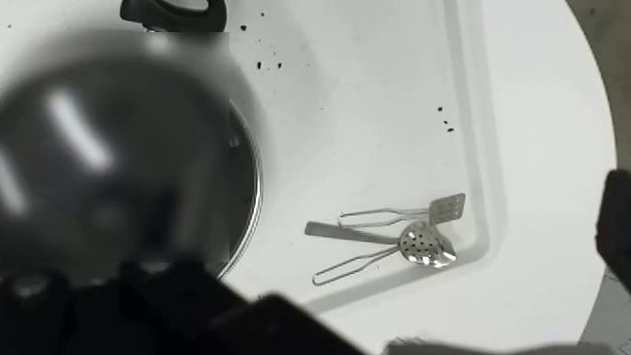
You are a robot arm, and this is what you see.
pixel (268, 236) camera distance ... 0.744 meters
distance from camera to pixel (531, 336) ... 0.865 meters
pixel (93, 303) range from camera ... 0.113 meters
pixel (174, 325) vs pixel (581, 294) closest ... pixel (174, 325)
